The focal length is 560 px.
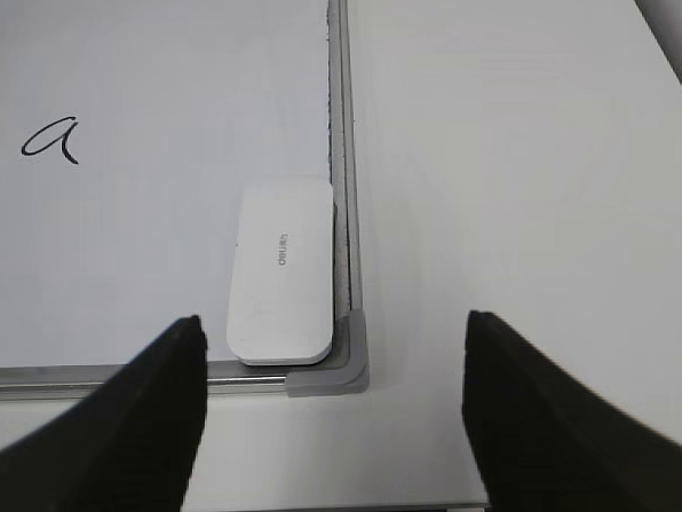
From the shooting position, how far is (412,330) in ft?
1.168

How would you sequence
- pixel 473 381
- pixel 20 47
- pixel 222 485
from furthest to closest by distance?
pixel 20 47 → pixel 222 485 → pixel 473 381

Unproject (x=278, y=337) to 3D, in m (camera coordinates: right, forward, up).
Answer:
(-0.035, 0.317, -0.046)

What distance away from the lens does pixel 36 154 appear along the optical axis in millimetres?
446

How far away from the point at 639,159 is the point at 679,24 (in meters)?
0.176

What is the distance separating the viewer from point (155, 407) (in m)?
0.090

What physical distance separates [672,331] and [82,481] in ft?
1.199

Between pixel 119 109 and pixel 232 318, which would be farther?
pixel 119 109

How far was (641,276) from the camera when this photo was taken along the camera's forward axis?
1.216 ft

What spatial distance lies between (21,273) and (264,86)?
9.36 inches

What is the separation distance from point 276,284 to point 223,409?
0.078 metres

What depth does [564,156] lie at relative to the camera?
43.0cm

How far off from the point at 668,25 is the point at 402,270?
0.369m

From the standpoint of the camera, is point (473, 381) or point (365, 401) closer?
point (473, 381)

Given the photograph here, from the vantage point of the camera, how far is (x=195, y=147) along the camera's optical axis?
44.4 centimetres

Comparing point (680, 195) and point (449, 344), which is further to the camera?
point (680, 195)

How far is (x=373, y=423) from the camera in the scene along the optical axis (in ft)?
1.067

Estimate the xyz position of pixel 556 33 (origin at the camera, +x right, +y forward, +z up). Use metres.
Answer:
(0.197, 0.511, 0.203)

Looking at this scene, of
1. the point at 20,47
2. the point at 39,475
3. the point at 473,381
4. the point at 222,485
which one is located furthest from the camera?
the point at 20,47

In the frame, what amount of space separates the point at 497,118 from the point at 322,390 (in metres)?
0.266

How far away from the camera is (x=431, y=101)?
0.469m

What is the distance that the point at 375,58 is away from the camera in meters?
0.501

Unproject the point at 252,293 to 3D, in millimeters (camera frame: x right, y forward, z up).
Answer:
(-53, 338, -23)
